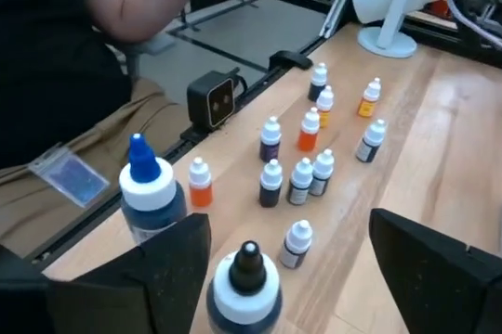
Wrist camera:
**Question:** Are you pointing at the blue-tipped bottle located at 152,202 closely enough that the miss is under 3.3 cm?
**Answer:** No.

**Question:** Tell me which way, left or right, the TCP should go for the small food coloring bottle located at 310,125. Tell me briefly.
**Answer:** From what I can see, right.

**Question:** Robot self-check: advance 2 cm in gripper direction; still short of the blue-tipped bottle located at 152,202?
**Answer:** Yes.

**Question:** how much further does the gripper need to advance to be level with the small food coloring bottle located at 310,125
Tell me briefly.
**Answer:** About 20.1 cm.

